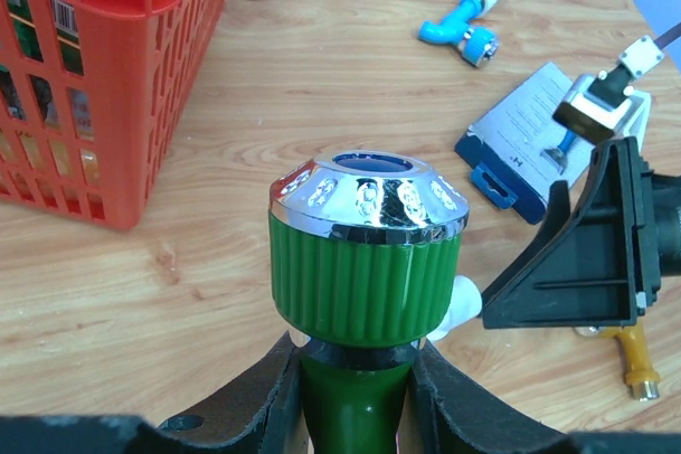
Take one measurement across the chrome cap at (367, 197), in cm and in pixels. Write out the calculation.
Real size: about 3.5 cm
Edges: (270, 197), (463, 197)
Apparent size = 463 - 270 = 193 px
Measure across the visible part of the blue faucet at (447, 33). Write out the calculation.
Real size: about 8.3 cm
Edges: (418, 33), (493, 33)
Apparent size = 493 - 418 = 75 px
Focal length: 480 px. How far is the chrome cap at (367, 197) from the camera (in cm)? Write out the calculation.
Distance = focal length * real size / apparent size = 480 * 3.5 / 193 = 8.7 cm
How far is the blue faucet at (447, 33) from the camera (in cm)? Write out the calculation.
Distance = focal length * real size / apparent size = 480 * 8.3 / 75 = 53.1 cm
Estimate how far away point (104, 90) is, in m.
0.201
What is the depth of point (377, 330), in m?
0.085
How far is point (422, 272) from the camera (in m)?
0.083
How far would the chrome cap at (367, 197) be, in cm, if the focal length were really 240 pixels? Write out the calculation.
Distance = focal length * real size / apparent size = 240 * 3.5 / 193 = 4.4 cm
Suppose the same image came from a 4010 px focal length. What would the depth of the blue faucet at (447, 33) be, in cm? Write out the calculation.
Distance = focal length * real size / apparent size = 4010 * 8.3 / 75 = 443.8 cm
